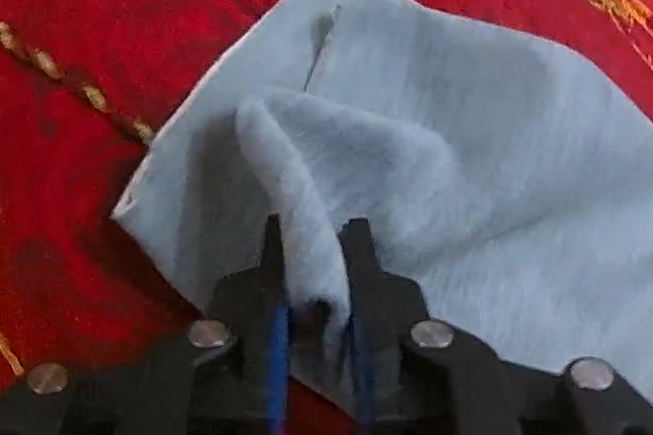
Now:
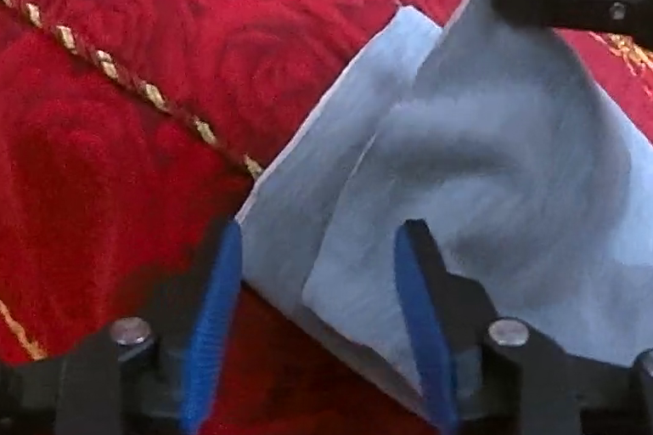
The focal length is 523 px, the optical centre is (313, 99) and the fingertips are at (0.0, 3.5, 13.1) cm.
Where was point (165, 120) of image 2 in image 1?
[56, 87]
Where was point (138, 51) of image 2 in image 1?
[33, 20]
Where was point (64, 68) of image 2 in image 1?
out of view
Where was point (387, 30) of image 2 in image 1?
out of view
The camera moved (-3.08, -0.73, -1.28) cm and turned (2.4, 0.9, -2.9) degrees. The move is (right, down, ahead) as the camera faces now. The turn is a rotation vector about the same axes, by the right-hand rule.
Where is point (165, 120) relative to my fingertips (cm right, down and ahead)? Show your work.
In image 1: (56, 87)
Lens distortion: too large to triangulate
Estimated depth: about 14.1 cm
Right of the camera = (x - centre x) * depth / focal length = (165 - 313) * 14.1 / 523 = -4.0 cm
Down from the camera = (y - centre y) * depth / focal length = (120 - 99) * 14.1 / 523 = 0.6 cm
Offset = (right, down, depth) - fingertips = (-4.0, 0.6, 14.1) - (0.0, 3.5, 13.1) = (-4.0, -2.9, 1.0) cm
Between the fingers? no
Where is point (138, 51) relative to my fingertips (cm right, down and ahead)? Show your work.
In image 1: (33, 20)
Lens distortion: too large to triangulate
Estimated depth: about 14.6 cm
Right of the camera: about -5.1 cm
Down from the camera: about -1.4 cm
Offset = (right, down, depth) - fingertips = (-5.1, -1.4, 14.6) - (0.0, 3.5, 13.1) = (-5.1, -4.9, 1.5) cm
Between the fingers? no
